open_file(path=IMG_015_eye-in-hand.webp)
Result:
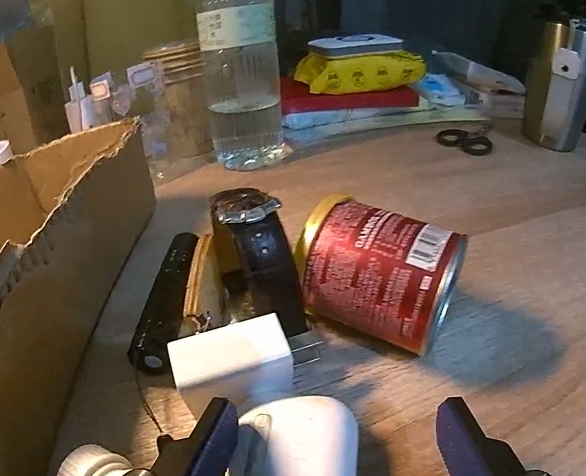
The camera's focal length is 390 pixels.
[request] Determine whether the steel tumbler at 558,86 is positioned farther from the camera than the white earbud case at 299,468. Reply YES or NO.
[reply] YES
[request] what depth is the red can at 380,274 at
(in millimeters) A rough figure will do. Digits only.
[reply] 138
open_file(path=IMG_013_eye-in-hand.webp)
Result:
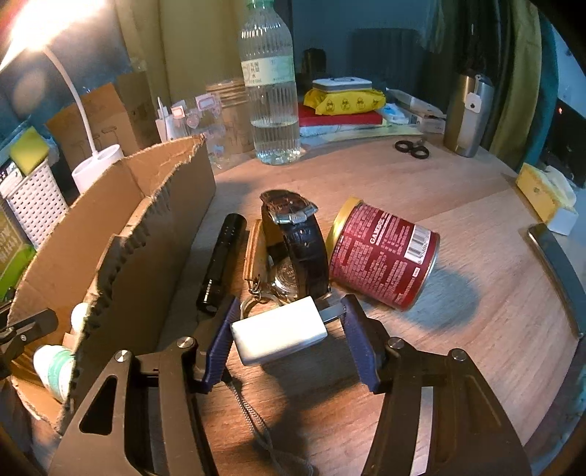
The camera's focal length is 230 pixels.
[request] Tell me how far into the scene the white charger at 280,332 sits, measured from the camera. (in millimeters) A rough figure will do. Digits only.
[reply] 96
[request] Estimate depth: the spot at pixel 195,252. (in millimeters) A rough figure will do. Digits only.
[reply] 183
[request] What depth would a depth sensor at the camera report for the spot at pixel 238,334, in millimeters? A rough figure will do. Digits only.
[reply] 94
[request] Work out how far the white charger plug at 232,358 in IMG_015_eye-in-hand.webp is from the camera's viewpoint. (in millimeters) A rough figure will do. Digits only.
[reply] 124
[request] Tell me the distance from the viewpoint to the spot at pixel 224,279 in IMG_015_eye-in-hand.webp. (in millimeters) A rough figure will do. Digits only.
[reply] 188
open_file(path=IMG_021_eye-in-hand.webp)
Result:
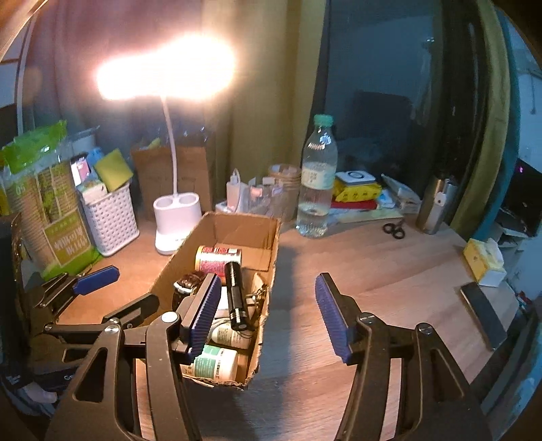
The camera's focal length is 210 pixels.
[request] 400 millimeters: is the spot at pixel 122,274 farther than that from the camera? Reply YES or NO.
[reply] NO
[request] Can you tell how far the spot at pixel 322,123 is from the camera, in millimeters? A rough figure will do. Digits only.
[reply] 310
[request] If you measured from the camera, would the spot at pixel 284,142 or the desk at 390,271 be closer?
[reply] desk at 390,271
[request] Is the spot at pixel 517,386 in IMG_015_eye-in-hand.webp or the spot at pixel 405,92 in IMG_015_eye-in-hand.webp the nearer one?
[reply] spot at pixel 517,386 in IMG_015_eye-in-hand.webp
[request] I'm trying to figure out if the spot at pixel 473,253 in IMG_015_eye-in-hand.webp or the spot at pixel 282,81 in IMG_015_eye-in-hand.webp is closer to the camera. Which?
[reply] spot at pixel 473,253 in IMG_015_eye-in-hand.webp
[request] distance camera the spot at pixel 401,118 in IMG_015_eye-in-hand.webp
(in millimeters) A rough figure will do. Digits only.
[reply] 406
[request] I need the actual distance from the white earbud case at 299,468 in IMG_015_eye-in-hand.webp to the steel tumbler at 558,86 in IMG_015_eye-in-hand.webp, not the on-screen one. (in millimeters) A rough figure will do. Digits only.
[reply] 412
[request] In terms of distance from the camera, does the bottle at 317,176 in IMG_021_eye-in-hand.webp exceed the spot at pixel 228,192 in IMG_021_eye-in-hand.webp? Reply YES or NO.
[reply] NO
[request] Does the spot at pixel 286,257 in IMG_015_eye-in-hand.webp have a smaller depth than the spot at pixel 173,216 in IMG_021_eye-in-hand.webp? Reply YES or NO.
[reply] YES
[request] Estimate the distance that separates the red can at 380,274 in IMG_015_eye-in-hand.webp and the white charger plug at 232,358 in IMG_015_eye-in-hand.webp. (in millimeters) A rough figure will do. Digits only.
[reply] 61
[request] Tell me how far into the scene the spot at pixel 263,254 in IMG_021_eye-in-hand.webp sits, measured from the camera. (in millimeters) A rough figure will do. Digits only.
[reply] 354
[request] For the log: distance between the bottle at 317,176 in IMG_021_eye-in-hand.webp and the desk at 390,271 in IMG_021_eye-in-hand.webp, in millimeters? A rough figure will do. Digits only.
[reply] 220
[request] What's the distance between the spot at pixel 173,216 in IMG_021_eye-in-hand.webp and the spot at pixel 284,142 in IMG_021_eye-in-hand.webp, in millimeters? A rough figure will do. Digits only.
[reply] 311
